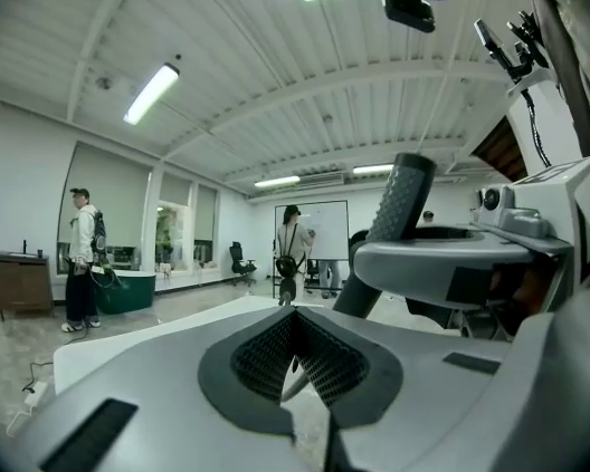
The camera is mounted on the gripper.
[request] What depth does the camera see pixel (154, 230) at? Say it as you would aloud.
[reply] two hundred seventy-two centimetres
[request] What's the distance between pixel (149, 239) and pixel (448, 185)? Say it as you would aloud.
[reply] six hundred ninety-three centimetres
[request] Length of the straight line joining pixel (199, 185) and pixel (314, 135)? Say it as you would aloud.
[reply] three hundred two centimetres
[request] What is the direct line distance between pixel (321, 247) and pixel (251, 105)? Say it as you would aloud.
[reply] two hundred eighteen centimetres
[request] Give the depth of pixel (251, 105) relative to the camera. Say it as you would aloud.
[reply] one hundred seventy-four centimetres
